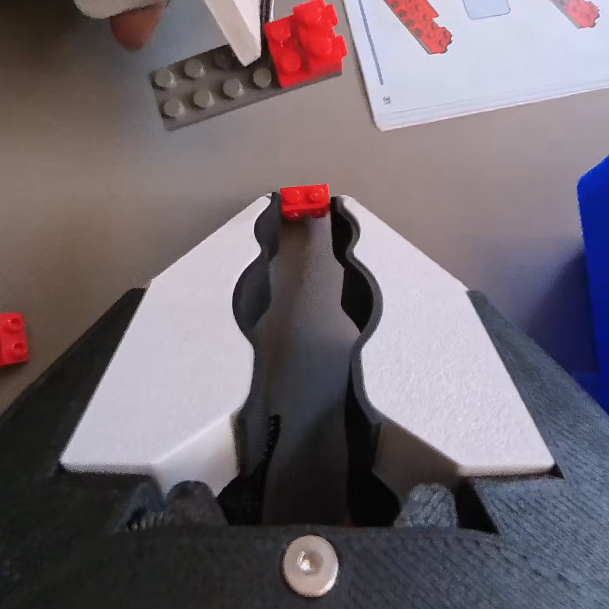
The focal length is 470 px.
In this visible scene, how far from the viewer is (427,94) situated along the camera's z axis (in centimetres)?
16.4

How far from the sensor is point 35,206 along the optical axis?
161 millimetres

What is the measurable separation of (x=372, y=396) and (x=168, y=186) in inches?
4.63

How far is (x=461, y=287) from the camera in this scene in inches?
3.85

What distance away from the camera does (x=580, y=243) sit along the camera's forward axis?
15.7 centimetres

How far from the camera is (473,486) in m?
0.066

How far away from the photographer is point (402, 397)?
76 millimetres

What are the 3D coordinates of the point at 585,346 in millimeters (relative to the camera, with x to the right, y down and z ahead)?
(91, 12, 153)

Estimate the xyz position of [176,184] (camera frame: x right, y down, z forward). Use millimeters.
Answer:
(-45, -43, 162)

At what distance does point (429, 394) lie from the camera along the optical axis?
0.252ft

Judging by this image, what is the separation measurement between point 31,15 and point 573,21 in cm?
21.1

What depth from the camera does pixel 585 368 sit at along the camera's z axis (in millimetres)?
152

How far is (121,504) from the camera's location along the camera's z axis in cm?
6.3

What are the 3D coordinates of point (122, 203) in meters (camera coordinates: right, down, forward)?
(-0.063, -0.036, 0.161)
